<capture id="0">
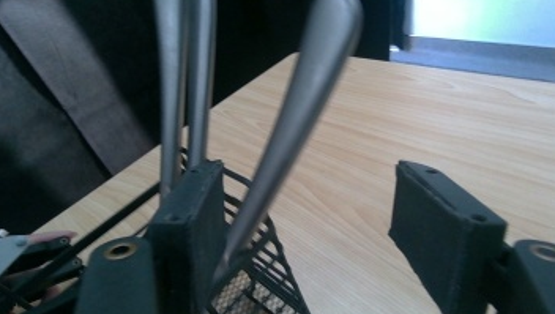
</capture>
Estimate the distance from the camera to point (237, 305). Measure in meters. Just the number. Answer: 0.258
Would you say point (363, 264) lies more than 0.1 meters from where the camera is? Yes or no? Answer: Yes.
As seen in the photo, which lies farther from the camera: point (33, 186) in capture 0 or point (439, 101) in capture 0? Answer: point (33, 186) in capture 0
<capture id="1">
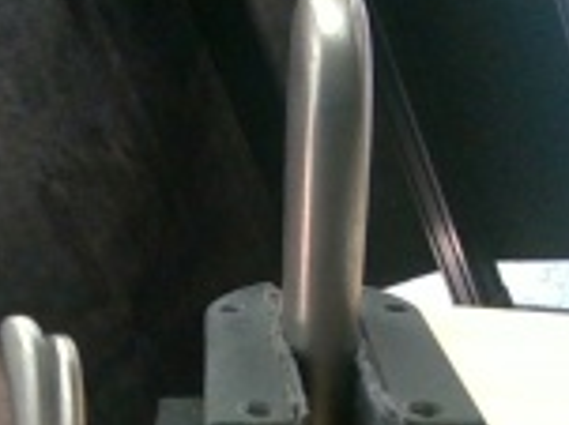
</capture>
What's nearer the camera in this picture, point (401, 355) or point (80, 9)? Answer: point (401, 355)
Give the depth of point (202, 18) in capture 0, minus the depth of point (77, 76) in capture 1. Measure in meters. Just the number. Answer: -1.169
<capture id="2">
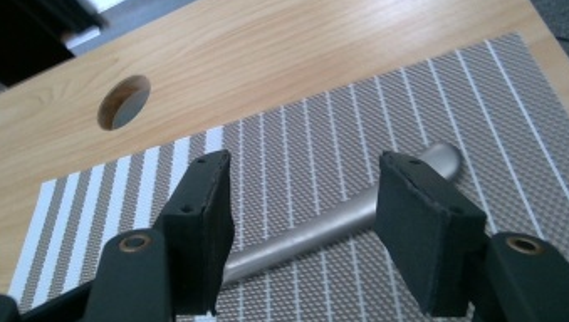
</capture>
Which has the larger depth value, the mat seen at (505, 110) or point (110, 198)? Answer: point (110, 198)
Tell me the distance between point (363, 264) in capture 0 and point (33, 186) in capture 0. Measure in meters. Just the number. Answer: 1.131
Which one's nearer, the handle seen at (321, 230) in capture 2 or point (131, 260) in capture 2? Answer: point (131, 260) in capture 2
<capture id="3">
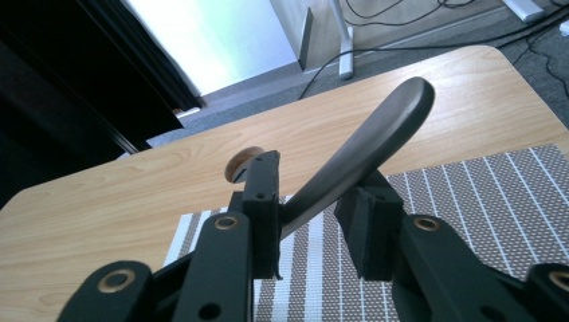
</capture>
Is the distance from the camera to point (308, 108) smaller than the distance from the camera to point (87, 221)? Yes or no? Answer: Yes.
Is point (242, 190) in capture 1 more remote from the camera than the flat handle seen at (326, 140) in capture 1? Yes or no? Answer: Yes.
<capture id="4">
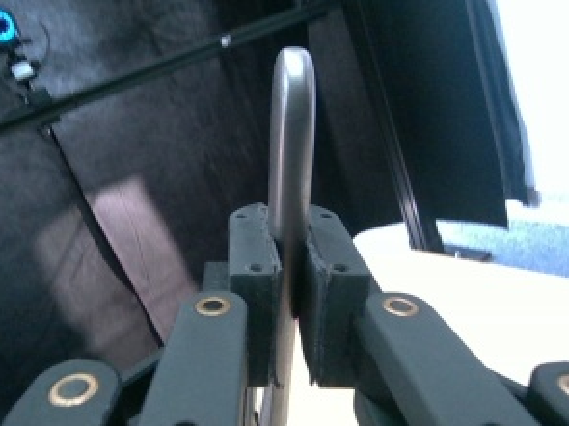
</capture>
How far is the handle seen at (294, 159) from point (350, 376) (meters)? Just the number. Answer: 0.045
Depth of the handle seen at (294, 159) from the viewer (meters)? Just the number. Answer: 0.086
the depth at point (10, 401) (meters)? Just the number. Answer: 1.041
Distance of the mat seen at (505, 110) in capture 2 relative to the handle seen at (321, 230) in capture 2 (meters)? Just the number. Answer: 0.091
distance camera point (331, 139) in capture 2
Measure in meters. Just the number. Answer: 0.178
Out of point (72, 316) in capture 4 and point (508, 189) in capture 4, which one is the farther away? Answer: point (508, 189) in capture 4
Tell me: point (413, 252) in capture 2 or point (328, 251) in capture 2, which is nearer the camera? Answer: point (413, 252) in capture 2
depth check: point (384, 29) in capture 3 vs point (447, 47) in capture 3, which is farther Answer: point (384, 29) in capture 3
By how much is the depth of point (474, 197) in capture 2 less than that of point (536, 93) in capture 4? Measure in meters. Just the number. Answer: 1.577
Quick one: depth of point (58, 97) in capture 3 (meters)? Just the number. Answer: 1.370
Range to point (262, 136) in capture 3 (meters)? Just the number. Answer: 0.328
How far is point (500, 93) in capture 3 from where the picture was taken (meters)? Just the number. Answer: 0.225
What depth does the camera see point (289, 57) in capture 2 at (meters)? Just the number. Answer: 0.217
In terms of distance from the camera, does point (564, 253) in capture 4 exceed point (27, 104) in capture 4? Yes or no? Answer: Yes.
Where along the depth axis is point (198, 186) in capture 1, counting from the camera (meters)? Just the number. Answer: 1.457
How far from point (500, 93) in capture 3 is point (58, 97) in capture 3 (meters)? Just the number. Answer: 1.703
